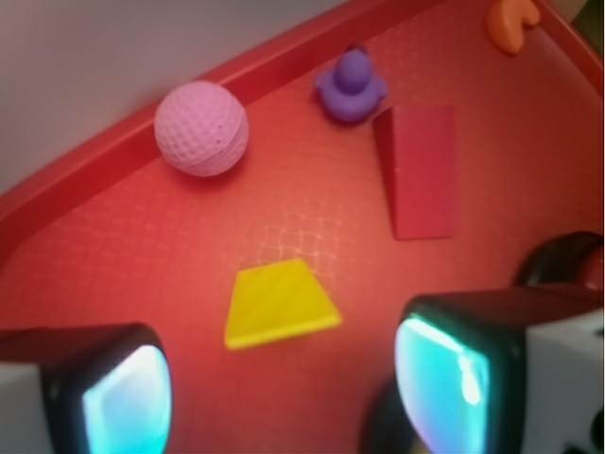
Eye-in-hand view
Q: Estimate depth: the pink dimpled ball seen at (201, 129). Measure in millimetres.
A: Roughly 115 mm.
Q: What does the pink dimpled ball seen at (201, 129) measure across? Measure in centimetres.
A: Something like 3.7 cm.
